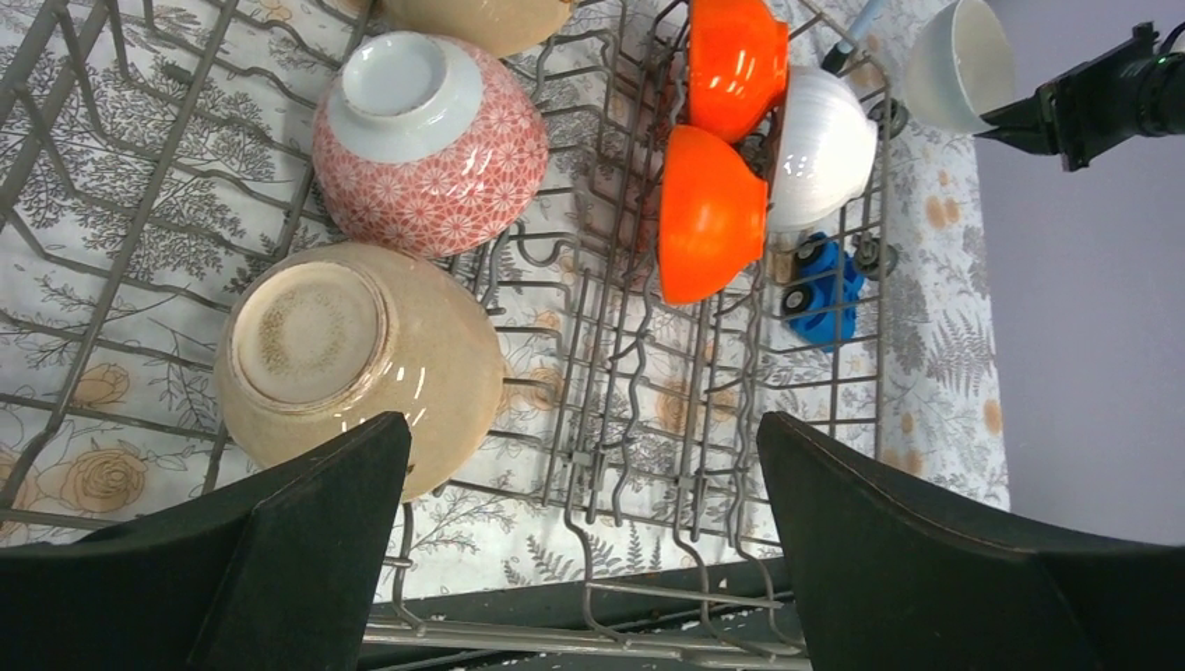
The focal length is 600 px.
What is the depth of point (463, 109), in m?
0.257
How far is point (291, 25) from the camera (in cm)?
31.4
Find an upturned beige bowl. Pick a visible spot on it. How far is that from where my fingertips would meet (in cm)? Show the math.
Where the fingertips would meet: pixel (586, 418), depth: about 14.9 cm
Upturned beige bowl: pixel (350, 357), depth: about 21.2 cm
Ahead = object depth - fingertip depth = 21.2 - 14.9 = 6.3 cm
Right of the fingertips: about -8.5 cm
Down from the fingertips: about -1.3 cm
Total distance = sqrt(ahead^2 + right^2 + down^2) = sqrt(6.3^2 + (-8.5)^2 + (-1.3)^2) = 10.7 cm
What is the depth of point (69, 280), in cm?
25.1
